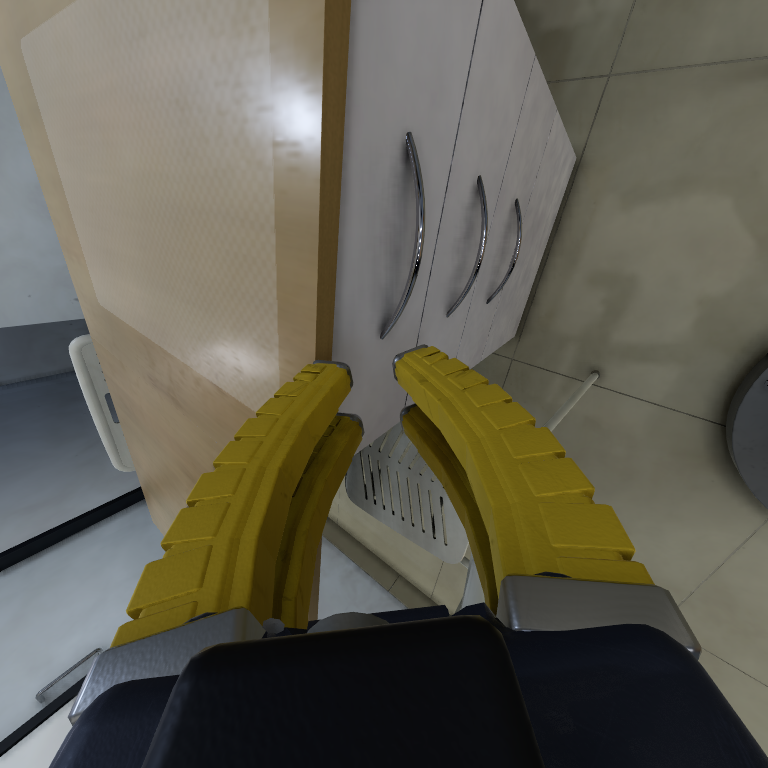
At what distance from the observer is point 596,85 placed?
60.0cm

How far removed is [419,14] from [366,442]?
12.87 inches

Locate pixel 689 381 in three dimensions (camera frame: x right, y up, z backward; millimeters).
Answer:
(664, 5, -655)

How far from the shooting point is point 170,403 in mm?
409

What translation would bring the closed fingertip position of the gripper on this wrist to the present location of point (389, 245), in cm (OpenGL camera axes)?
(0.8, 11.7, -9.2)

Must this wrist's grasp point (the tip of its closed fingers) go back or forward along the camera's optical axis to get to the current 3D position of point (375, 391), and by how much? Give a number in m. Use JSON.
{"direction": "forward", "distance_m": 0.161}

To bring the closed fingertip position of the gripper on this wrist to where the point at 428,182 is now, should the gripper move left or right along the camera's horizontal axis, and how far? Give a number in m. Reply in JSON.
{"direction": "right", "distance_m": 0.040}

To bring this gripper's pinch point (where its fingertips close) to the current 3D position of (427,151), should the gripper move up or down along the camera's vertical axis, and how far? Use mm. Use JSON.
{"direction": "up", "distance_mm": 187}

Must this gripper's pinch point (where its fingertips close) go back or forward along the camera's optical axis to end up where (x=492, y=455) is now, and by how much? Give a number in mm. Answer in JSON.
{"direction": "back", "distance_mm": 68}

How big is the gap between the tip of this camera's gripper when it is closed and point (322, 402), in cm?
3.9

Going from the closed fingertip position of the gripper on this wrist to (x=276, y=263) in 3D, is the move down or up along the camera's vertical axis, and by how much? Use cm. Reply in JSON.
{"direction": "up", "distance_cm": 8.5}

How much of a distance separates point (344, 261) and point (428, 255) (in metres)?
0.120

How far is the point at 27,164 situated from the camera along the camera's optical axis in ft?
3.870

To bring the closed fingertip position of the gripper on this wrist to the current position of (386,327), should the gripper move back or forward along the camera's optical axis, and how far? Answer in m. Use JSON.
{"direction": "forward", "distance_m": 0.122}

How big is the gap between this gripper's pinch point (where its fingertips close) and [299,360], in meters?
0.091

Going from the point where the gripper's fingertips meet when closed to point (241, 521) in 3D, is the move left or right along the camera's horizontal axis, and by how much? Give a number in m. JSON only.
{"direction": "left", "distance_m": 0.031}

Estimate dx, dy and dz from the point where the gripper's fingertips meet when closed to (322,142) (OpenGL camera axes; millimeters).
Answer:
(-27, 127, -3)

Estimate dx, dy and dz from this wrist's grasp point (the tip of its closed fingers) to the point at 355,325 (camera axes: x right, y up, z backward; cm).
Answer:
(-2.0, 5.4, -9.5)

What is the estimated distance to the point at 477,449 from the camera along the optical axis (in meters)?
0.081

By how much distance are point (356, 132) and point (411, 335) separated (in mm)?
183
